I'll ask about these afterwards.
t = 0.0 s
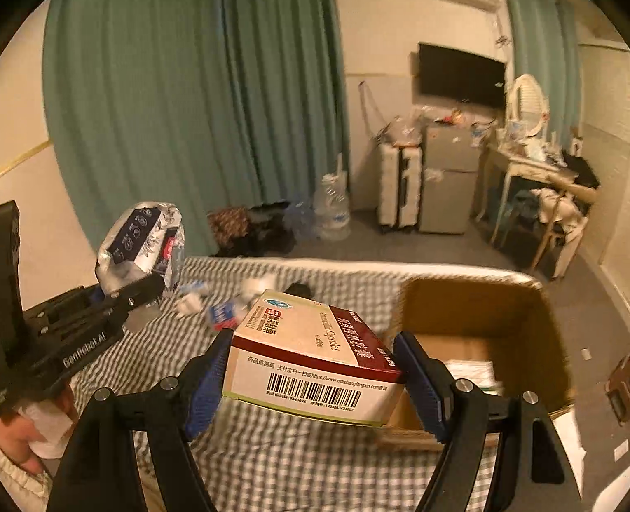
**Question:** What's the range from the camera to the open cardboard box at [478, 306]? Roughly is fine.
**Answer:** about 0.4m

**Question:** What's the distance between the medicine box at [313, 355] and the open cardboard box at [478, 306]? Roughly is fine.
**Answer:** about 0.4m

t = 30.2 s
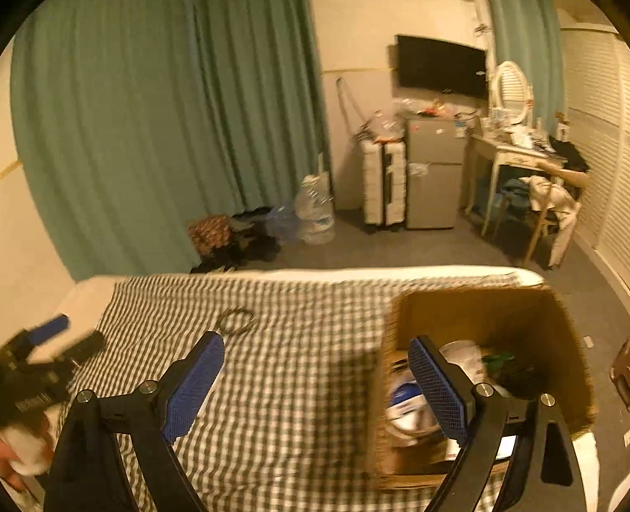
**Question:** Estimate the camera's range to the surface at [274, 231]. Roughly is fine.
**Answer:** about 1.7m

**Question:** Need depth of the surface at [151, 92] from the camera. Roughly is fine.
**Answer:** about 1.0m

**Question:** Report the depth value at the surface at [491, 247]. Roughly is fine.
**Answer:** about 1.4m

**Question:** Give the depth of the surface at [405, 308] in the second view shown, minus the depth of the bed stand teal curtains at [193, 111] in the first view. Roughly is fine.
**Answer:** -1.0m

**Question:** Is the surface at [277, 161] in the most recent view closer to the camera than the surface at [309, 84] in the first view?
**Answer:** no

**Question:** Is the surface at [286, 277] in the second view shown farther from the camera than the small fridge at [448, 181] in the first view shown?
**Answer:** no

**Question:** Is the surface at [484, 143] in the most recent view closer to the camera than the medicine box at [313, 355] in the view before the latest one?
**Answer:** no

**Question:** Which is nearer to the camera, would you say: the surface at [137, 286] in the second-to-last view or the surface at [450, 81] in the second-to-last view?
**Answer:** the surface at [137, 286] in the second-to-last view

